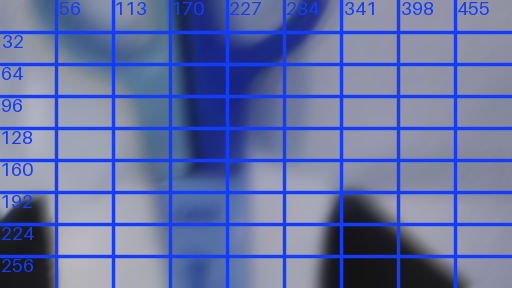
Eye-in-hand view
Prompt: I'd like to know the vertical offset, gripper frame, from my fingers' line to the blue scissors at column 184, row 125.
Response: 10 mm up.

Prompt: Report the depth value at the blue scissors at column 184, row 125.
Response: Roughly 129 mm.

